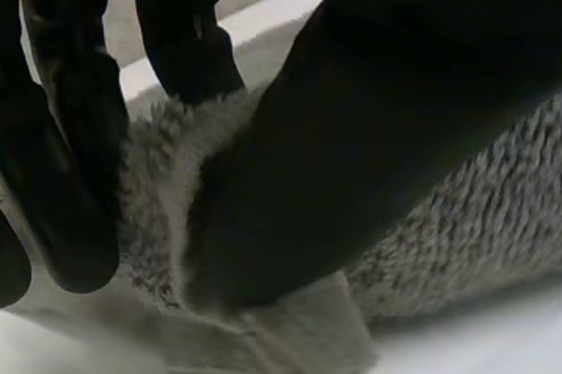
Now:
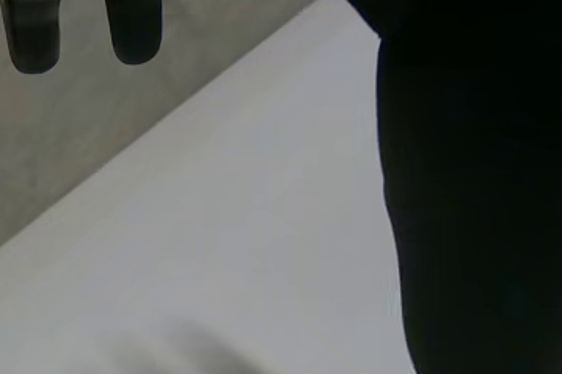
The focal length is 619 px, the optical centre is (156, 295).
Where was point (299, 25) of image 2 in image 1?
out of view
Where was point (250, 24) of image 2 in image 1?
out of view
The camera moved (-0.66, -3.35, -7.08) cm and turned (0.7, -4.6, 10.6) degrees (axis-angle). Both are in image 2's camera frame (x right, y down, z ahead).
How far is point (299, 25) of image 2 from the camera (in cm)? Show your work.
In image 1: out of view, so can't triangulate
Depth by eye ≈ 67.7 cm
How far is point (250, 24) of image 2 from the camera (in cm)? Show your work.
In image 1: out of view, so can't triangulate
Depth by eye ≈ 71.0 cm
